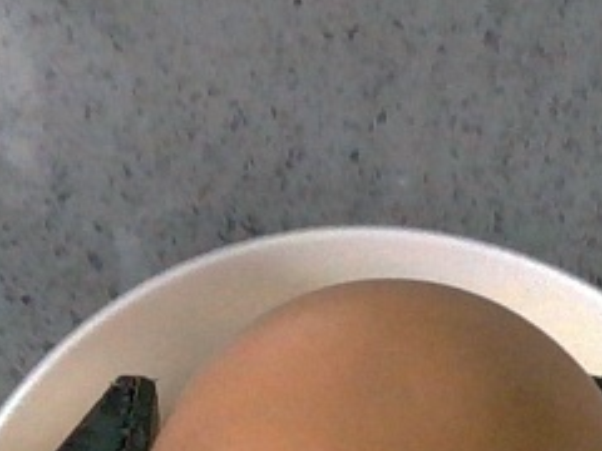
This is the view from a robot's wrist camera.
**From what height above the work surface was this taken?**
20.8 centimeters

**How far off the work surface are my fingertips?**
11.5 centimeters

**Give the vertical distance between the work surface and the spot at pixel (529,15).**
0.0 centimeters

